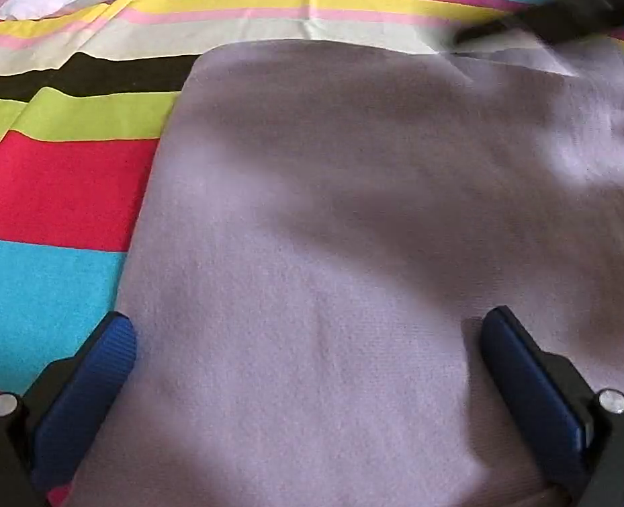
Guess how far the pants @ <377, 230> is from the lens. The camera is 13.2 centimeters from the pants @ <377, 230>.
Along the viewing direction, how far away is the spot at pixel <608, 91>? The depth is 15.4 centimeters.
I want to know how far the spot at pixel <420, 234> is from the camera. Estimated at 13.2 centimeters.
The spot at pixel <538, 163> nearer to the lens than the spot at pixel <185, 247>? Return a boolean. false
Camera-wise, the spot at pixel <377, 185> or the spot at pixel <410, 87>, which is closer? Closer: the spot at pixel <377, 185>
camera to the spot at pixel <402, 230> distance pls That's 13.2 centimeters.
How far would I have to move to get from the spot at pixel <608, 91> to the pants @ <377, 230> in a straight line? roughly 14.3 centimeters
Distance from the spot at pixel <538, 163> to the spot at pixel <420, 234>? About 6.5 centimeters.
